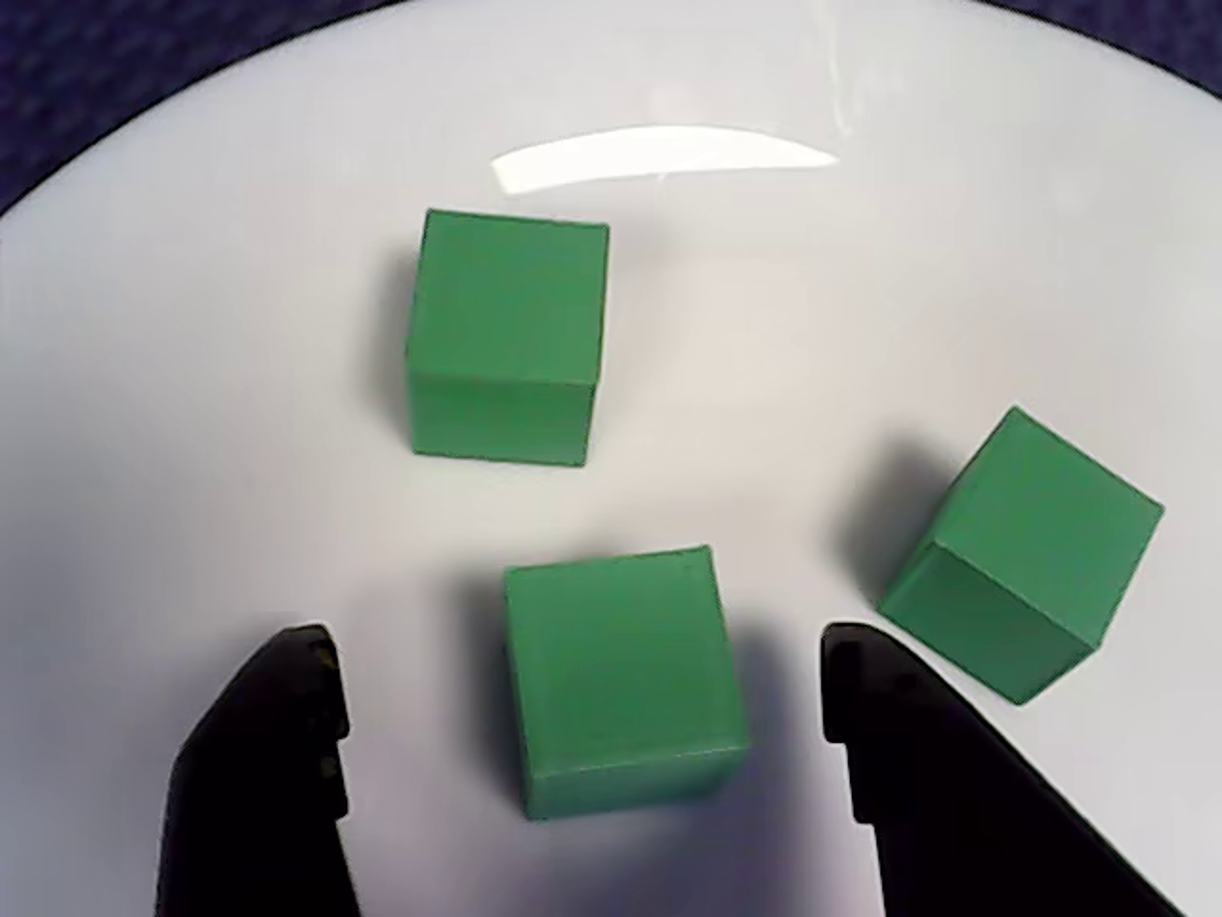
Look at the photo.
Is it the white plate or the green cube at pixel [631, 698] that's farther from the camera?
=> The white plate
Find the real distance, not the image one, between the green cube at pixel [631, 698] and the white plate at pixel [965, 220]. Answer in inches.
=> About 3.8 inches
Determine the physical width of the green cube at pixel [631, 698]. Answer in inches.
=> About 0.9 inches
